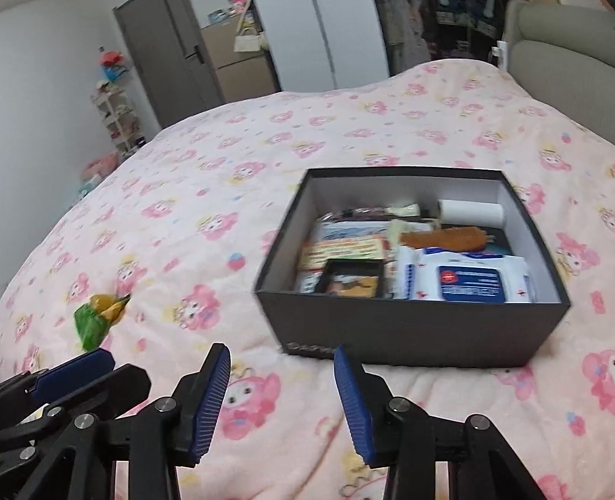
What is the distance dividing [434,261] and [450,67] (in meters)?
1.036

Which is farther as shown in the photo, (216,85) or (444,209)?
(216,85)

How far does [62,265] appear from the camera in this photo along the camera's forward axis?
1.761 ft

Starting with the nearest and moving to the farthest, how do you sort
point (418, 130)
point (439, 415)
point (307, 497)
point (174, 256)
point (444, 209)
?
point (307, 497) → point (439, 415) → point (444, 209) → point (174, 256) → point (418, 130)

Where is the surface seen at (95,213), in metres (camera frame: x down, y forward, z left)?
(-0.135, 0.721, 0.671)

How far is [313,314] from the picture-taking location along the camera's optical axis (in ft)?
0.812

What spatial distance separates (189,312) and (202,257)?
0.113 metres

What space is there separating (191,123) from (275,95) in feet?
1.391

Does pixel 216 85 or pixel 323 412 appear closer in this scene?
pixel 323 412

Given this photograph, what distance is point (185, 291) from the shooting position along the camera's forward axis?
0.406 m

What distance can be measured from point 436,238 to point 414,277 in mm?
98

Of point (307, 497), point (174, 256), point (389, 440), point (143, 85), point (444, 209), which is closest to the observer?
point (389, 440)

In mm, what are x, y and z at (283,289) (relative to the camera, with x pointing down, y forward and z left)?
(43, 311, 26)

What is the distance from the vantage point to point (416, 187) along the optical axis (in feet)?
1.261

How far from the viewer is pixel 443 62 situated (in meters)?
0.870

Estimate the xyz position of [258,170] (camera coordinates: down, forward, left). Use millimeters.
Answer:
(-194, 664, 116)

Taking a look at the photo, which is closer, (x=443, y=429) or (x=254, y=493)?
(x=443, y=429)

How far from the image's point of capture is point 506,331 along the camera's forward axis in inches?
7.93

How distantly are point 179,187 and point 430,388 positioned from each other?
72.3 centimetres

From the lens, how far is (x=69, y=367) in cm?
10.6

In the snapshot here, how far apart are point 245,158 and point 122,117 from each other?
88.19 inches

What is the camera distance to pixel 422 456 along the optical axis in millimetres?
54

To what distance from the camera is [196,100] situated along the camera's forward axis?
243.9 centimetres
